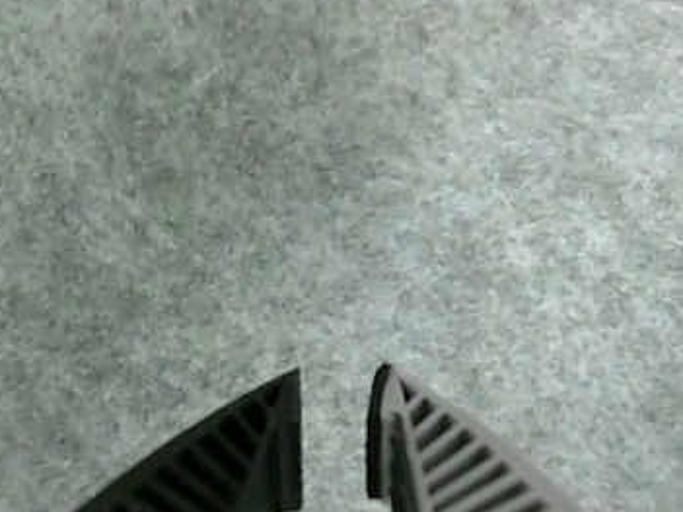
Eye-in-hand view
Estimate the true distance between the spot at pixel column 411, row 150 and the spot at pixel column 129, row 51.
2.6 inches

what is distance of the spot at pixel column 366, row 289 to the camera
7.4 inches

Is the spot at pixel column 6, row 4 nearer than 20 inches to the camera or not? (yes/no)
yes

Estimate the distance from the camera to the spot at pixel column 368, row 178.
7.6 inches

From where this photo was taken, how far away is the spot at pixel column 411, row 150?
7.7 inches

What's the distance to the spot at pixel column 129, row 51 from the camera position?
7.5 inches

